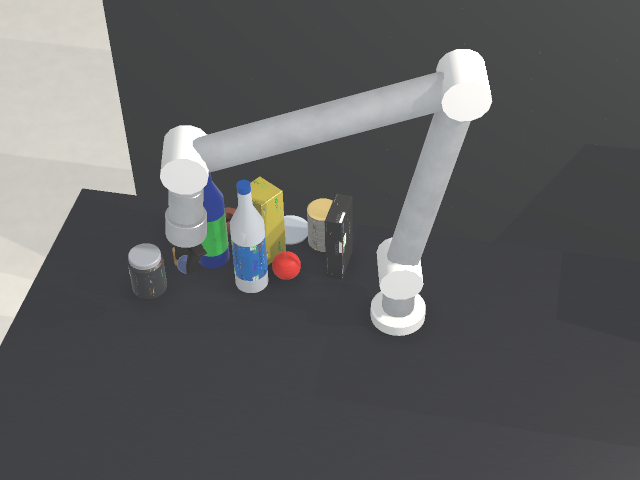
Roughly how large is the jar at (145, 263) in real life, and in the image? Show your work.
Actual size: about 12.9 cm
Endpoints: (141, 244), (152, 298)
Size in the image = sqrt((152 - 141)^2 + (298 - 244)^2) = 55 px
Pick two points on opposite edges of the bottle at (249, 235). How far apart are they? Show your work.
Actual size: about 7.2 cm
Endpoints: (231, 237), (264, 235)
Size in the image = sqrt((264 - 231)^2 + (237 - 235)^2) = 33 px
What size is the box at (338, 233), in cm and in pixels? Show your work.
Actual size: about 20.0 cm
Endpoints: (338, 194), (338, 278)
Size in the image = 278 - 194 = 84 px
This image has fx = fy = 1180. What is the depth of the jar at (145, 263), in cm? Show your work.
Distance = focal length * actual size / size in the image = 1180 * 12.9 / 55 = 276.8 cm
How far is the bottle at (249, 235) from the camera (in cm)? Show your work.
Distance = focal length * actual size / size in the image = 1180 * 7.2 / 33 = 257.5 cm
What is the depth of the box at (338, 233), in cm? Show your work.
Distance = focal length * actual size / size in the image = 1180 * 20.0 / 84 = 281.0 cm
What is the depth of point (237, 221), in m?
2.571
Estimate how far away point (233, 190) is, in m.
3.341
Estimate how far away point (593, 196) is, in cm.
308.2
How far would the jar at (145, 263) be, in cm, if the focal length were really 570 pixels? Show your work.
Distance = focal length * actual size / size in the image = 570 * 12.9 / 55 = 133.7 cm
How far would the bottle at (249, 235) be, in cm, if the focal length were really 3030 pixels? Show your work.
Distance = focal length * actual size / size in the image = 3030 * 7.2 / 33 = 661.1 cm
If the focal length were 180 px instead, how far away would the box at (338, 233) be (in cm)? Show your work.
Distance = focal length * actual size / size in the image = 180 * 20.0 / 84 = 42.9 cm
